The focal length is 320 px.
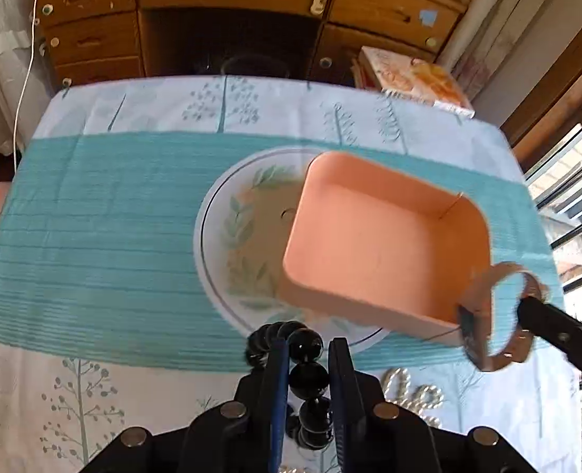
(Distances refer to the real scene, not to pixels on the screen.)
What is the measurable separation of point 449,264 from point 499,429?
175 millimetres

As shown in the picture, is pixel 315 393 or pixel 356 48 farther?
pixel 356 48

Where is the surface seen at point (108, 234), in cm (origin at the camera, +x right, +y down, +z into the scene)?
(-16.0, -0.5, 25.2)

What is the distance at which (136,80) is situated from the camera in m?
0.345

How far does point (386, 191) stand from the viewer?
0.974ft

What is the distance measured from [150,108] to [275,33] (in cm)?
60.6

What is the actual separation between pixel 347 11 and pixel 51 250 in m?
0.811

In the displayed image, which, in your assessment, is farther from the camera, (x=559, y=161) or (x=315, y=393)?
(x=559, y=161)

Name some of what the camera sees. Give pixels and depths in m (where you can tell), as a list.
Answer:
- black bead bracelet [307, 379]
- empty peach tray [384, 237]: 0.292 m
- watch [497, 315]
- leaf-patterned plate [220, 237]: 0.268 m

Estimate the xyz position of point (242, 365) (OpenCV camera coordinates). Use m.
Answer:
(-0.036, 0.094, 0.224)

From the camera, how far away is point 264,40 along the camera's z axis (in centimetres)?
79.1

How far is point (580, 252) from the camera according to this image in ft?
4.227

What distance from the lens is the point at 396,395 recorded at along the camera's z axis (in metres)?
0.228

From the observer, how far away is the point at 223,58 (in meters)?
0.884

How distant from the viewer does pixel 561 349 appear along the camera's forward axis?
0.120 metres

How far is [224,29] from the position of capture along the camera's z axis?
2.472 ft

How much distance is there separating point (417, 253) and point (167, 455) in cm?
27.8

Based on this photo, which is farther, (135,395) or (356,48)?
(356,48)
